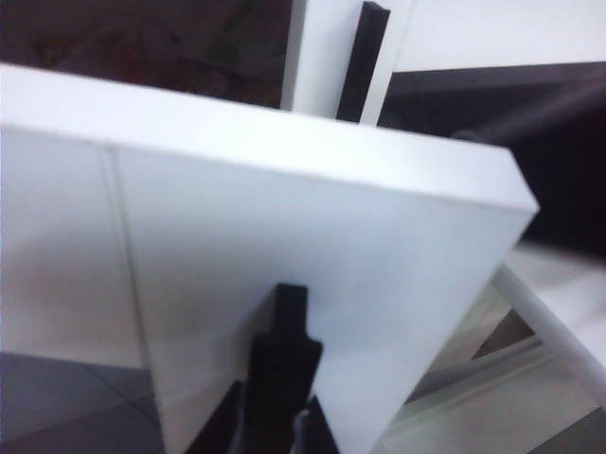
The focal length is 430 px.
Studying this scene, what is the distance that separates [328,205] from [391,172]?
0.039 ft

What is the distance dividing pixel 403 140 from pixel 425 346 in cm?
5.1

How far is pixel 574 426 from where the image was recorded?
428mm

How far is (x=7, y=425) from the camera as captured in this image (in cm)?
38.4

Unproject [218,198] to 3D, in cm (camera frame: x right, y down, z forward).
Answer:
(-1.5, -0.5, 6.9)

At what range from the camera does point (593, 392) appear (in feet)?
0.593

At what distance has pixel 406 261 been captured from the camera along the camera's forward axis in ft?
0.271

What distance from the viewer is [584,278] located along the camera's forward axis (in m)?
0.216

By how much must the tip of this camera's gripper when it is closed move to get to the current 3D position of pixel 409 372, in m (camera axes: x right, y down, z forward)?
(0.034, -0.002, 0.012)

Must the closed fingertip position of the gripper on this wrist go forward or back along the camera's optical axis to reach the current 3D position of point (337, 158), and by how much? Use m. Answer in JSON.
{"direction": "back", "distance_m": 0.025}

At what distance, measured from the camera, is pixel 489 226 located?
0.079m

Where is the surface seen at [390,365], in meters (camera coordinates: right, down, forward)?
(0.019, 0.033, 0.104)

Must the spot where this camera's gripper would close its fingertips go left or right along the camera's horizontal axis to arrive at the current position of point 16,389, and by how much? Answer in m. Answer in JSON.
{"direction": "left", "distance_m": 0.267}

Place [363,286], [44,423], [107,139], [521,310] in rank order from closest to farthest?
1. [107,139]
2. [363,286]
3. [521,310]
4. [44,423]

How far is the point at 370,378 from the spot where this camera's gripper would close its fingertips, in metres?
0.027

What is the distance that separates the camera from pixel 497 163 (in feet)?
0.264

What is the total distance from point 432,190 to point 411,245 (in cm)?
1.3

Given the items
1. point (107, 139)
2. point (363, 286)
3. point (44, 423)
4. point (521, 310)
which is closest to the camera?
point (107, 139)

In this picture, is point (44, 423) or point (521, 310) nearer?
point (521, 310)

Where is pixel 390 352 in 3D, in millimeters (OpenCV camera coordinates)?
(19, 29, 100)

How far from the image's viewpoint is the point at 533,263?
21.8 cm

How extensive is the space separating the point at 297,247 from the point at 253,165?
0.064 feet

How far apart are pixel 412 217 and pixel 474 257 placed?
0.060 feet

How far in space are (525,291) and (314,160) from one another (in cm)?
17.6

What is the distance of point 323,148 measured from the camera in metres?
0.070

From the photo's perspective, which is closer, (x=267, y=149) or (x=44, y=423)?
(x=267, y=149)
